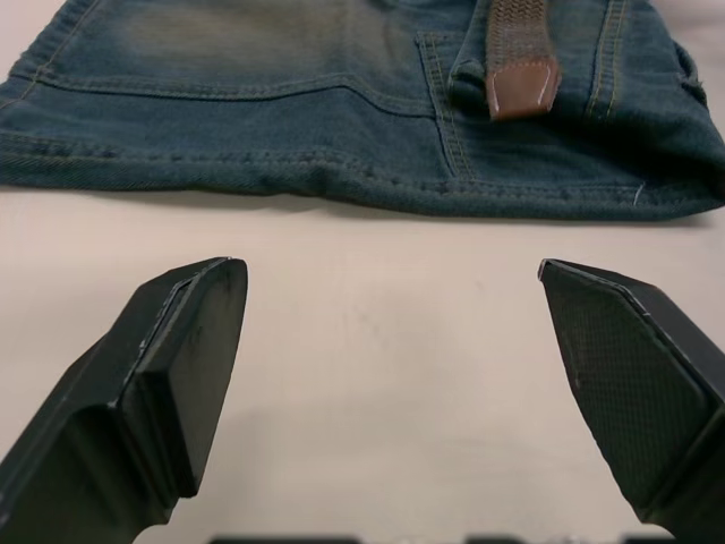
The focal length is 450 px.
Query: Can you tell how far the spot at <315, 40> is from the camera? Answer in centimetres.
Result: 24.0
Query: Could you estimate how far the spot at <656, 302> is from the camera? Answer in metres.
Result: 0.070
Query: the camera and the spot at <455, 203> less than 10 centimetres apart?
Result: No
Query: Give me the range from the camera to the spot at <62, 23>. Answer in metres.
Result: 0.229
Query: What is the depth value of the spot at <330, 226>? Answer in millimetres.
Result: 183
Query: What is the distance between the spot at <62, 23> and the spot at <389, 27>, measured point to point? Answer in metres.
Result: 0.174
